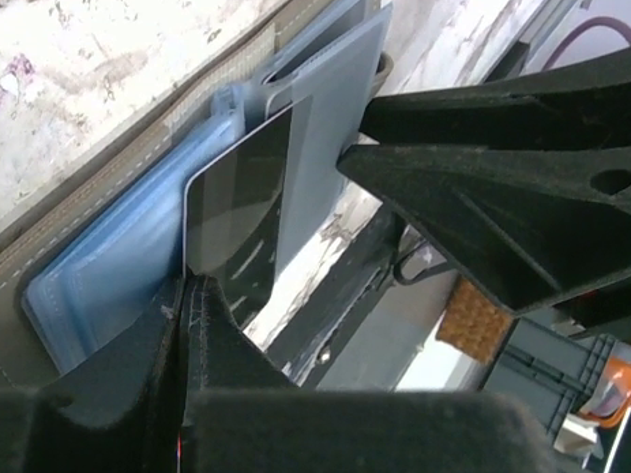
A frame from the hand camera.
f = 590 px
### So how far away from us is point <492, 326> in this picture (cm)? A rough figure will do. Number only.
89

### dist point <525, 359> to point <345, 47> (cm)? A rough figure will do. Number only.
251

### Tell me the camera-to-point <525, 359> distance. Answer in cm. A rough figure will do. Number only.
249

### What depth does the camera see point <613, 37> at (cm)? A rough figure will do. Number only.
65

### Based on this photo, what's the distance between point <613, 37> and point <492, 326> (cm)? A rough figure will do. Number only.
41

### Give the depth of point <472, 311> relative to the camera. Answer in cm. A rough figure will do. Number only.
90

